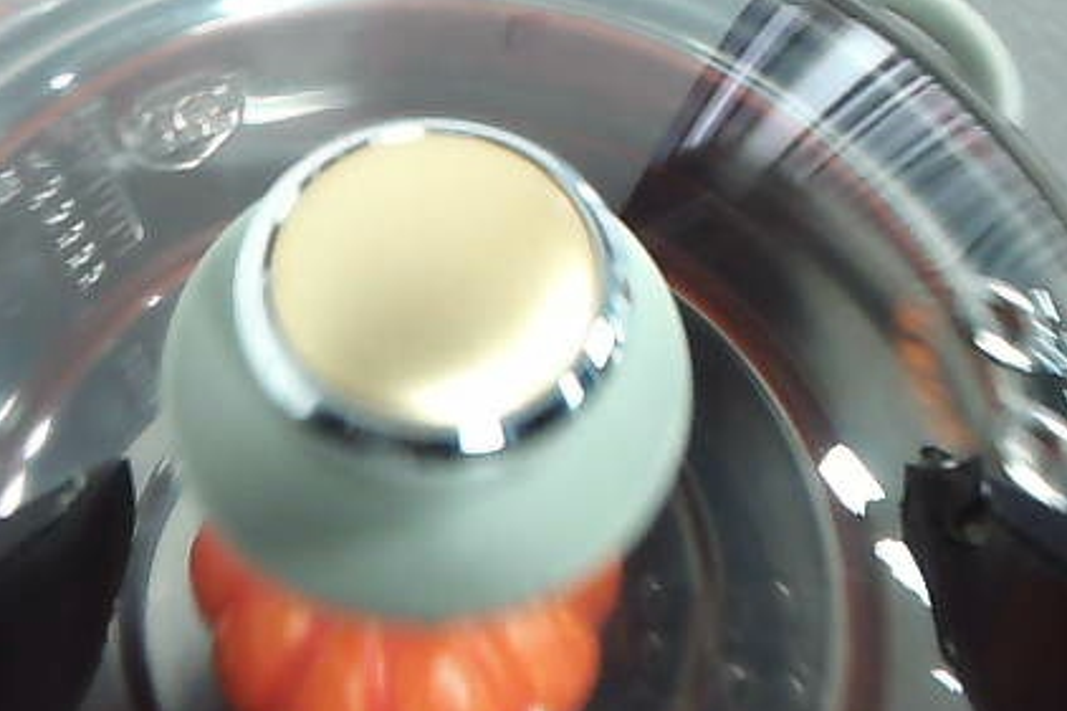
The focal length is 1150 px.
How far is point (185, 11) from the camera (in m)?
0.23
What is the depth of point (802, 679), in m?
0.25
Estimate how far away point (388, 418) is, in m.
0.13
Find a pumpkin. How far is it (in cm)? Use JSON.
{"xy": [395, 692], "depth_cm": 20.6}
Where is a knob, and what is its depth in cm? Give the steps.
Location: (428, 337)
Edge pixels: (250, 206), (606, 562)
Apparent size = √((606 - 250)² + (562 - 206)²) = 503 px
True size ≈ 6.5 cm
Depth = focal length × true size / apparent size = 1150 × 6.5 / 503 = 14.9 cm
